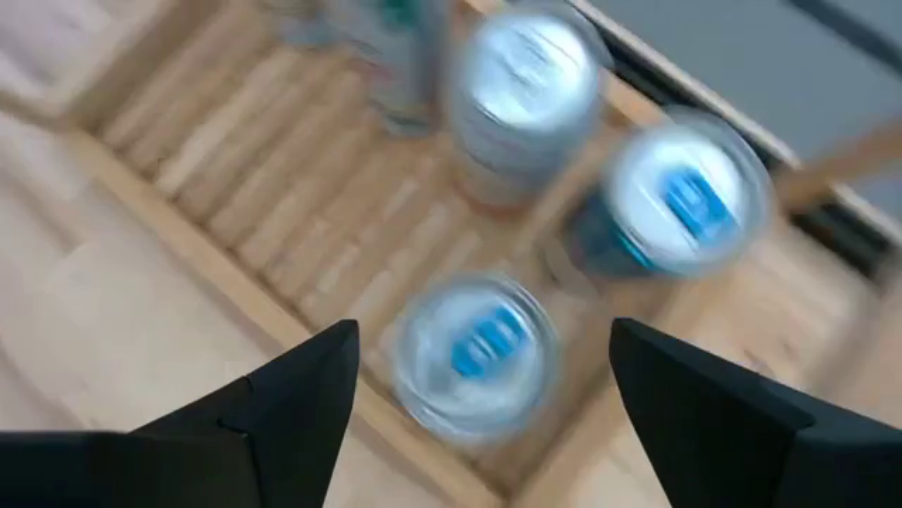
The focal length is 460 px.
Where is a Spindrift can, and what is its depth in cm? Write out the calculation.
Location: (671, 216)
Opposite edges: (610, 277), (739, 137)
Span in pixels = √((739 − 610)² + (277 − 137)²) = 190 px
True span ≈ 6.7 cm
Depth = focal length × true span ÷ span in pixels = 460 × 6.7 ÷ 190 = 16.2 cm
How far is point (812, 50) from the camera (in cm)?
35.3
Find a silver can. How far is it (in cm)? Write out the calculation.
Location: (524, 113)
Opposite edges: (450, 91), (600, 118)
Span in pixels = √((600 − 450)² + (118 − 91)²) = 152 px
True span ≈ 6.0 cm
Depth = focal length × true span ÷ span in pixels = 460 × 6.0 ÷ 152 = 18.2 cm
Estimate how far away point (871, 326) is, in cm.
27.2
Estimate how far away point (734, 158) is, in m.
0.15
